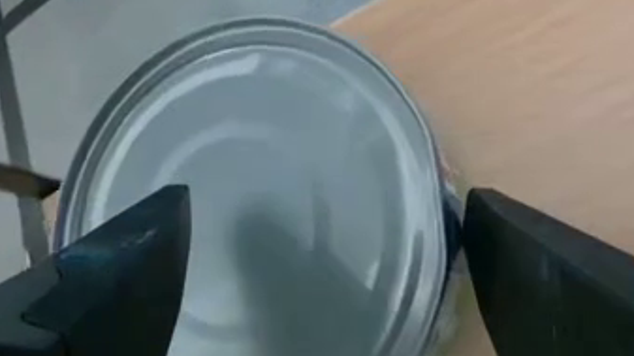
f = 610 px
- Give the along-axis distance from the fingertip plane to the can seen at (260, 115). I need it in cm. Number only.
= 1.2
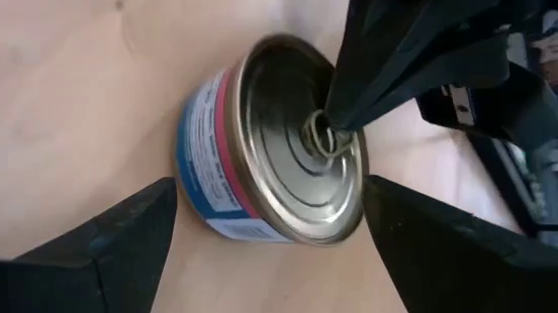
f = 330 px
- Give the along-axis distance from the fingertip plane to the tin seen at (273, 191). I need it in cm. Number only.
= 0.7
